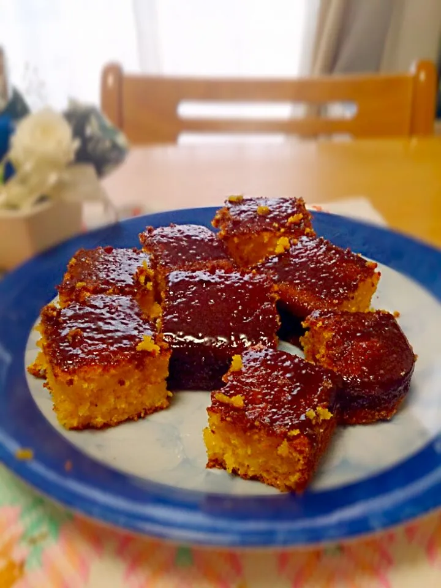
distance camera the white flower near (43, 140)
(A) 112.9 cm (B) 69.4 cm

(B) 69.4 cm

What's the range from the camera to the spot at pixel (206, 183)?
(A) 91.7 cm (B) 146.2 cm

(A) 91.7 cm

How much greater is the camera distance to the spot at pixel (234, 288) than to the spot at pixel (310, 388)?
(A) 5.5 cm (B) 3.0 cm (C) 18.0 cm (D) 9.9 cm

(D) 9.9 cm

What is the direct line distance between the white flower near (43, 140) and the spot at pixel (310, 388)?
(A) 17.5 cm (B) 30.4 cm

(B) 30.4 cm

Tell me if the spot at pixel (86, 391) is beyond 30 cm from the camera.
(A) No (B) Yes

(B) Yes

